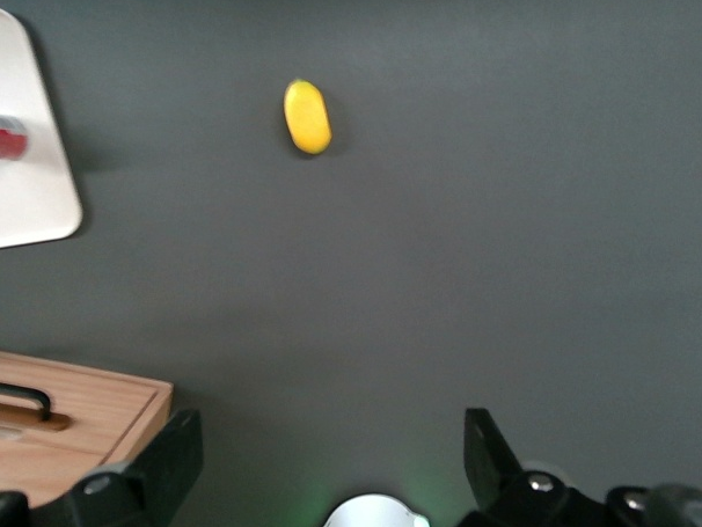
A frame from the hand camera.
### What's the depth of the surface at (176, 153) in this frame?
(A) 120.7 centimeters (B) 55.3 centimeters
B

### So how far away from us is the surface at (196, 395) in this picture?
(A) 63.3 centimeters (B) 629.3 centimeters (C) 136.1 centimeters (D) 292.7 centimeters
A

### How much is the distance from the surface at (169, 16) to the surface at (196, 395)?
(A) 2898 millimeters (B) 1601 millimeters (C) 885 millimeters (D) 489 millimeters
D

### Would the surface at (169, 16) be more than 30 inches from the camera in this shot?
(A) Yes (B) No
B

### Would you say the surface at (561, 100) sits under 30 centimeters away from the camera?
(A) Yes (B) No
B

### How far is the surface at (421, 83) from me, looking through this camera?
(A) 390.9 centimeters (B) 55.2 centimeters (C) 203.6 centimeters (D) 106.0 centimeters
B

